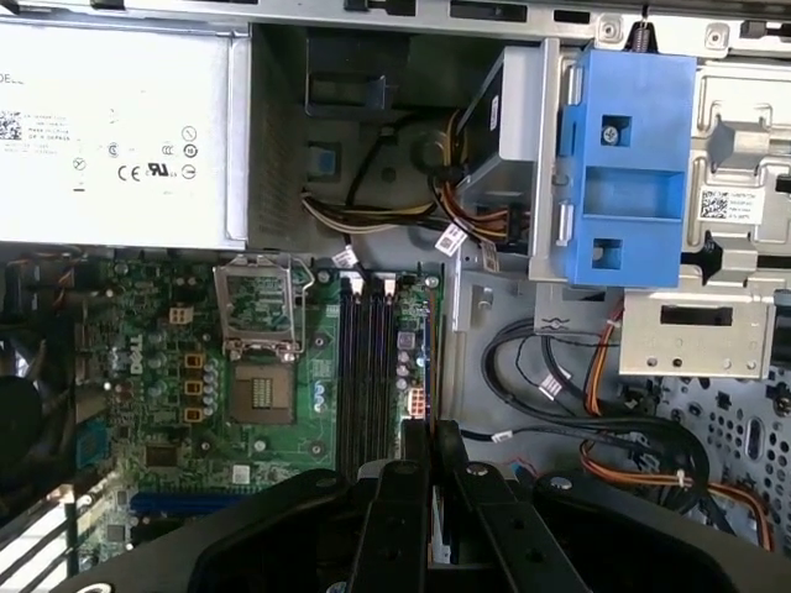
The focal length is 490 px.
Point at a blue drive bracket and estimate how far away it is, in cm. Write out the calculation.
Pixel: (627, 130)
Edge pixels: (614, 286), (631, 53)
Span in the image = sqrt((631 - 614)^2 + (286 - 53)^2) = 234 px
Physical span ≈ 8.1 cm
Distance = focal length * physical span / span in the image = 490 * 8.1 / 234 = 17.0 cm
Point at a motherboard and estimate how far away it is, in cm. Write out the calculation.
Pixel: (231, 367)
Edge pixels: (99, 414), (425, 411)
Span in the image = sqrt((425 - 99)^2 + (414 - 411)^2) = 326 px
Physical span ≈ 21.9 cm
Distance = focal length * physical span / span in the image = 490 * 21.9 / 326 = 32.9 cm
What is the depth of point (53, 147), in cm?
17.4
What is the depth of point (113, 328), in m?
0.32
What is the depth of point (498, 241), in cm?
30.3
